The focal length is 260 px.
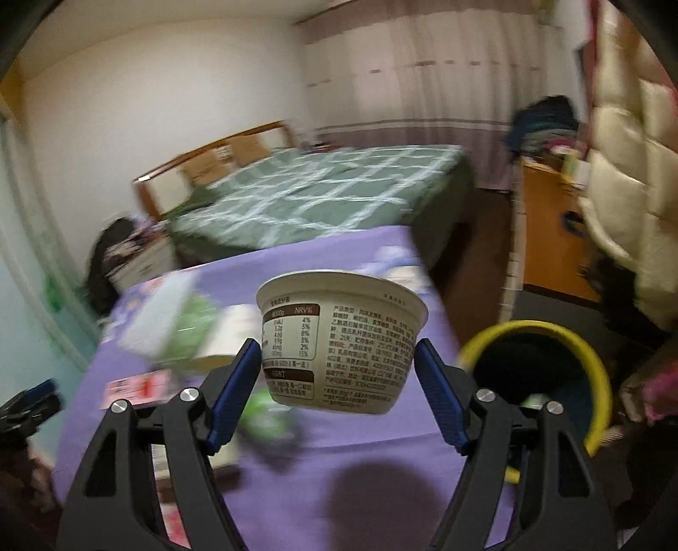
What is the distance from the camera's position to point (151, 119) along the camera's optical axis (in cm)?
166.3

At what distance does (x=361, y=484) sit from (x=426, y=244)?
1.147 m

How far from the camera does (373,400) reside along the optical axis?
0.101 meters

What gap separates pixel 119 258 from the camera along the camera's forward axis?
1.507 meters

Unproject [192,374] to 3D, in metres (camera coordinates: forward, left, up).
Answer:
(0.292, 0.192, -0.128)

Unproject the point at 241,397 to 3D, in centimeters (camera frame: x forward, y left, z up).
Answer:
(9.0, 3.7, -4.7)

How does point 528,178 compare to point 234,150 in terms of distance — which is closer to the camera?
point 528,178

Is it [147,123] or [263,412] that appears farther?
[147,123]

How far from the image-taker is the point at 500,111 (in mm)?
1881

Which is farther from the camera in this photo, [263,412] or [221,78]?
[221,78]

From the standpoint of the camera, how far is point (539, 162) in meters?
1.297

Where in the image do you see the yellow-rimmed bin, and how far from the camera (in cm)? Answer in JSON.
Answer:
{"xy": [538, 377], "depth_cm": 30.6}

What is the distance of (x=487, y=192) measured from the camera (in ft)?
8.089

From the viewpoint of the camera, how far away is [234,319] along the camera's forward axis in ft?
0.946

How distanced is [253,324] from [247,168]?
2380 millimetres

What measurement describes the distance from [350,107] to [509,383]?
11.363ft

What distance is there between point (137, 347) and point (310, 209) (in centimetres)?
98.0

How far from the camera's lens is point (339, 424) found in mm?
219
